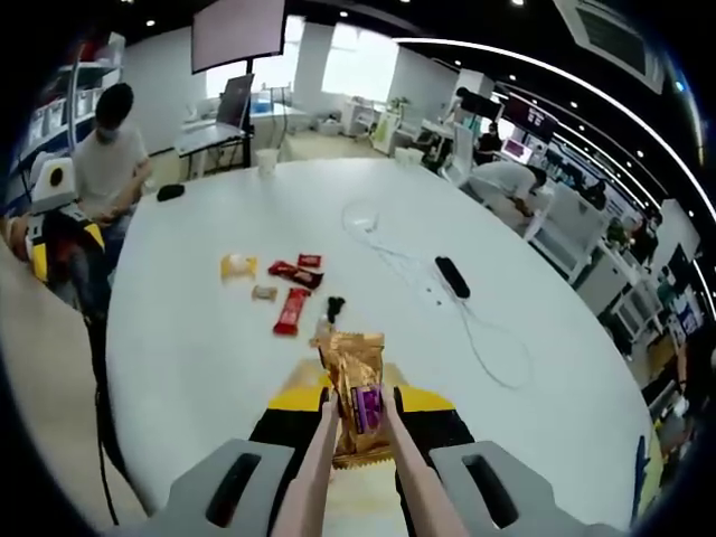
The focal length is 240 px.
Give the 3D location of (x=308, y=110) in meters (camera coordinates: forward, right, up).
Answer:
(3.890, -1.089, 3.418)

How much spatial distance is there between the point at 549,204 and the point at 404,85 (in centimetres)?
503.9

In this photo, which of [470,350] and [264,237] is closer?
[470,350]

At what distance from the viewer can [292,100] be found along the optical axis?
3.58 m

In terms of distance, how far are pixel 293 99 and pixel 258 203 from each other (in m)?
4.62

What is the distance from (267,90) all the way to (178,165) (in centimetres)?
215.4

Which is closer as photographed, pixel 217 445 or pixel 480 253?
pixel 217 445

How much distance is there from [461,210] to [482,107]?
3446 millimetres

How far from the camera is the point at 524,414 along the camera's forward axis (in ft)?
0.92

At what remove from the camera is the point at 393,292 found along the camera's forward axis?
421 mm

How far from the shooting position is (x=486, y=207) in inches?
65.15

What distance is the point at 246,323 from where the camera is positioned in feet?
1.04

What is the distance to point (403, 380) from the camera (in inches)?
10.89

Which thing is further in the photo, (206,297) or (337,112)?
(337,112)

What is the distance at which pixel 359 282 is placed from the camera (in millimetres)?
422

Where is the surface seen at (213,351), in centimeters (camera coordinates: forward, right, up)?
(27.3, -20.7, -10.4)

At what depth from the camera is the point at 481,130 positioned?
9.678 ft

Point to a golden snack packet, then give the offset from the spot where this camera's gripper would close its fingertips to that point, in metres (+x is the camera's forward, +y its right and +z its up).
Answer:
(356,395), offset (-0.016, -0.014, -0.006)
